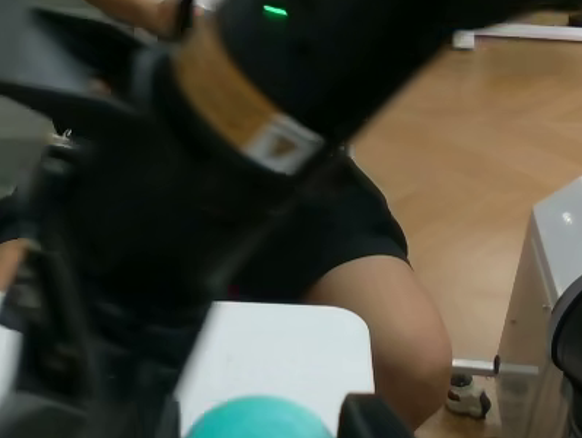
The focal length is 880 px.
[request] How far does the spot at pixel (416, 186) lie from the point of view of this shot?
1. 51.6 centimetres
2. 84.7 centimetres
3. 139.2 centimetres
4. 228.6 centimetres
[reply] 4. 228.6 centimetres
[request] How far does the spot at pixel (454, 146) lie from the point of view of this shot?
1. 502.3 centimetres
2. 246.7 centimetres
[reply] 2. 246.7 centimetres
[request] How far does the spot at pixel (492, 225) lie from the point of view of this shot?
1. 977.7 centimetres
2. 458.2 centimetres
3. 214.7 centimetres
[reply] 3. 214.7 centimetres
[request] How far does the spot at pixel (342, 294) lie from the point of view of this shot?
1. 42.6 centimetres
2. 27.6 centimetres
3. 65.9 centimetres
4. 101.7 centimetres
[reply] 4. 101.7 centimetres
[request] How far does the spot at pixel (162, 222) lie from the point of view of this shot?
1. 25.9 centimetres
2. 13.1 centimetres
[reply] 1. 25.9 centimetres
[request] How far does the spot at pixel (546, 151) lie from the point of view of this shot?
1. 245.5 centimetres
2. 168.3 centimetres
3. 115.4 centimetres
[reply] 1. 245.5 centimetres
